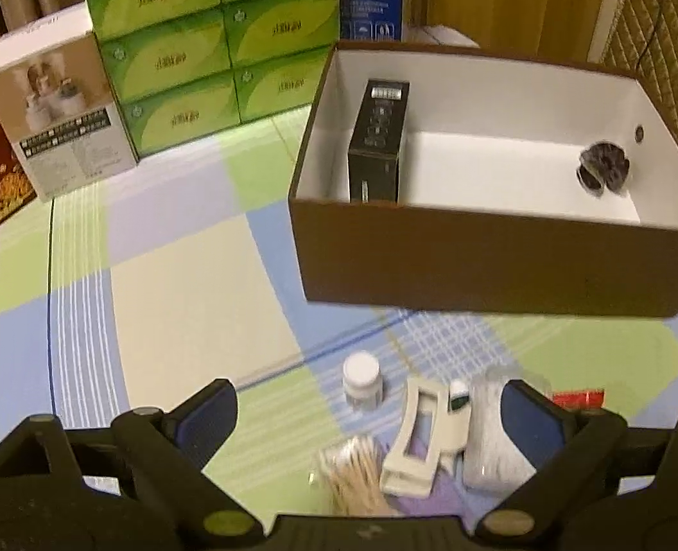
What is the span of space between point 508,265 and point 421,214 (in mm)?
81

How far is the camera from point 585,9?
835 millimetres

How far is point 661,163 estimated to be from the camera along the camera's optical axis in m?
0.383

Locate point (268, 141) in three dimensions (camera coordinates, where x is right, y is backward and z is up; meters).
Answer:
(-0.083, -0.534, 0.154)

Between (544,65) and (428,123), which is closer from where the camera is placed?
(544,65)

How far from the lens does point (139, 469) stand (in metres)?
0.076

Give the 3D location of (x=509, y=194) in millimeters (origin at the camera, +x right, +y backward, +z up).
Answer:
(173, -462, 83)

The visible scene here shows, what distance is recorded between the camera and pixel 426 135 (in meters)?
0.522

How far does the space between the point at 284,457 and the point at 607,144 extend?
44.7 centimetres

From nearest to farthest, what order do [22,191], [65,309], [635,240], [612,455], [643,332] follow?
[612,455] < [635,240] < [643,332] < [65,309] < [22,191]

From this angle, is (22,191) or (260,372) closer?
(260,372)

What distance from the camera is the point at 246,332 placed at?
0.382 metres

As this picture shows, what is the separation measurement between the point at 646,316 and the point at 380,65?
0.359m

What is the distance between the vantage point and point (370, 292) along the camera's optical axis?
37.4cm

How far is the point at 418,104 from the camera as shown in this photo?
495 mm

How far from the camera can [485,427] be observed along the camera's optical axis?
0.290 m

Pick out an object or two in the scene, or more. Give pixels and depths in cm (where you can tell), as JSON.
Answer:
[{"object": "white bottle", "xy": [360, 379], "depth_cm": 30.7}, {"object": "brown box", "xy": [508, 271], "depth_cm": 33.3}, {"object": "white carton", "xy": [57, 120], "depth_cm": 42.6}, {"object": "white clip", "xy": [420, 442], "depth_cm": 30.3}, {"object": "black carton", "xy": [376, 145], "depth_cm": 39.2}, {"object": "clear swab box", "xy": [493, 439]}]

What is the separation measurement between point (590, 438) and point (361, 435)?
0.233 metres
